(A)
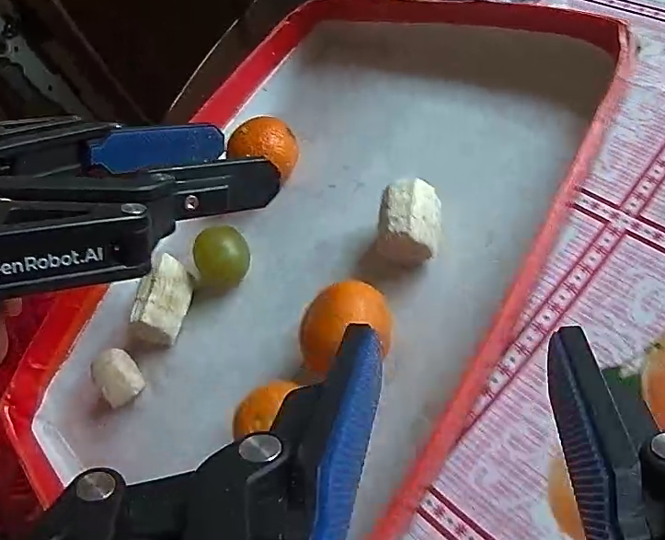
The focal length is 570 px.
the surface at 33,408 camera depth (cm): 27.0
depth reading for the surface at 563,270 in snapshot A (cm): 19.4
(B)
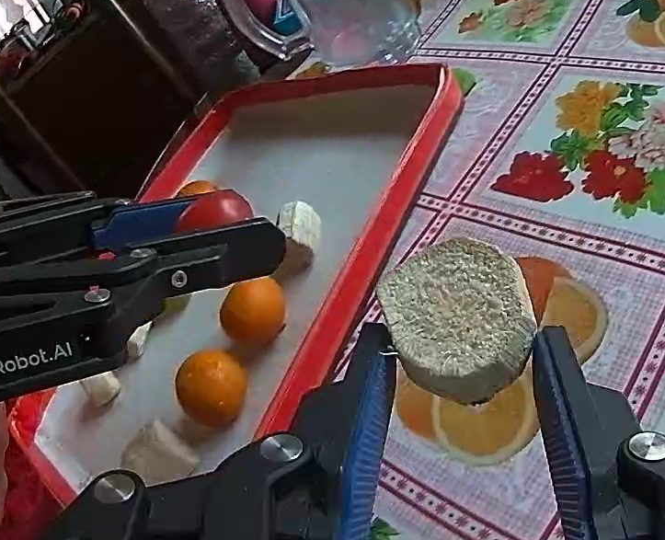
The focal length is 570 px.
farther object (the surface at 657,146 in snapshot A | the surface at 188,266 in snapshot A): surface at 188,266 in snapshot A
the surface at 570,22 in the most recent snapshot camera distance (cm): 31.9
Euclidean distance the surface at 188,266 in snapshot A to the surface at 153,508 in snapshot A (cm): 21.5
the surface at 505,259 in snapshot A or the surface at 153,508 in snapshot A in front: surface at 153,508 in snapshot A
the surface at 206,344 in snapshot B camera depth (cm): 30.7
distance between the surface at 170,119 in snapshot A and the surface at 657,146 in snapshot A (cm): 37.8
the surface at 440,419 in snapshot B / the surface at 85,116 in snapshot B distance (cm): 121.9
